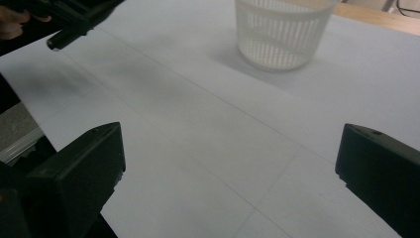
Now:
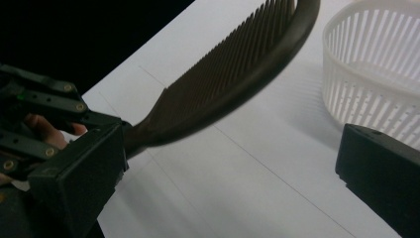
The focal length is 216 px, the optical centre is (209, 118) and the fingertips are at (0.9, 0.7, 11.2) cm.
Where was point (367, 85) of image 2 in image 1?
[270, 15]
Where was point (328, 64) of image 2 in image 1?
[240, 11]
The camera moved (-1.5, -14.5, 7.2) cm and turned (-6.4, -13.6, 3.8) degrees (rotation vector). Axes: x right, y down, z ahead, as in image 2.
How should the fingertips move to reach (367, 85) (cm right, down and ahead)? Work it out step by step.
Match in image 1: (270, 15)
Lens distortion: small
Corrected for the turn = (270, 15) rotated by (6.4, 13.6, -3.8) degrees = (328, -36)
Disparity in y = -36 - 85 = -121 px
Pixels from centre = -36 - 118 = -154 px
Depth = (focal length * move down - pixels from centre * move ahead) / disparity = (216 * (-14.5) - (-154) * 7.2) / (-121) = (-3132 - (-1108.8)) / (-121) = -2023.2 / (-121) = 16.7 cm
Right of the camera = (x - centre x) * depth / focal length = (367 - 209) * 16.7 / 216 = 12.2 cm
Down from the camera = (y - centre y) * depth / focal length = (85 - 118) * 16.7 / 216 = -2.6 cm
Offset = (right, down, depth) - fingertips = (12.2, -2.6, 16.7) - (0.9, 0.7, 11.2) = (11.3, -3.3, 5.5) cm
Would closing now pinch that exact spot? no
